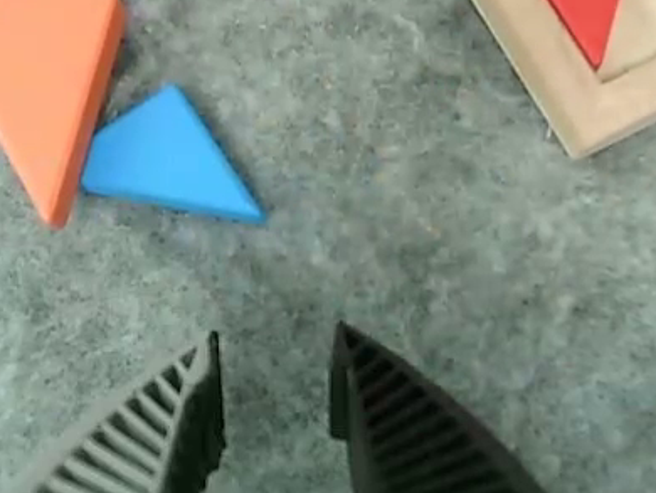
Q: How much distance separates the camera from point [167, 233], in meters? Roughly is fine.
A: 0.16 meters
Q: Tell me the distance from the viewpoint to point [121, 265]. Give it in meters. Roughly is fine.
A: 0.15 meters
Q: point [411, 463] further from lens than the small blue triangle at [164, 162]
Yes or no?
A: No
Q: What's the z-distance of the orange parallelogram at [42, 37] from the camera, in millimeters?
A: 146 millimeters
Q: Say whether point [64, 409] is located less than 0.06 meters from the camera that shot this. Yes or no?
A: No
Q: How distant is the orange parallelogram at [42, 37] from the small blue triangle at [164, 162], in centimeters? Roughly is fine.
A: 3 centimeters
